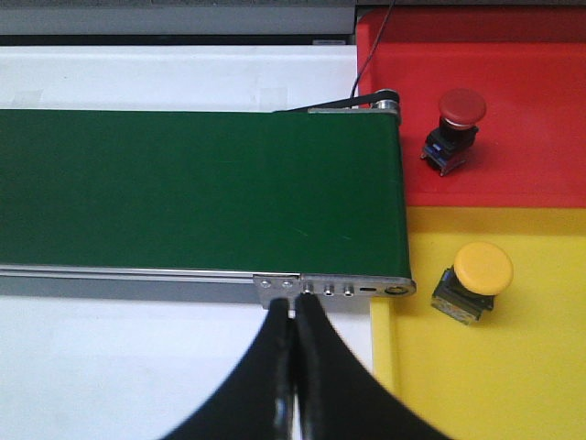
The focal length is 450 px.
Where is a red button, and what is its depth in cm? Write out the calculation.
Location: (462, 105)
Edges: (439, 106), (485, 106)
Size in the image = 485 - 439 = 46 px
Real size ≈ 3.7 cm
Depth = focal length × real size / size in the image = 450 × 3.7 / 46 = 36.2 cm
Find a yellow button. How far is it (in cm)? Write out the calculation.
Location: (482, 268)
Edges: (454, 268), (512, 268)
Size in the image = 512 - 454 = 58 px
Real size ≈ 3.7 cm
Depth = focal length × real size / size in the image = 450 × 3.7 / 58 = 28.7 cm
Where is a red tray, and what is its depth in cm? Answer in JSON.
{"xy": [519, 55], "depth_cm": 50.5}
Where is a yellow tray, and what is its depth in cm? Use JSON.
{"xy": [504, 376], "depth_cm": 33.8}
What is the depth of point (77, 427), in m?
0.340
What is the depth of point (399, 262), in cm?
31.7
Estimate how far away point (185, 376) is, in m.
0.355
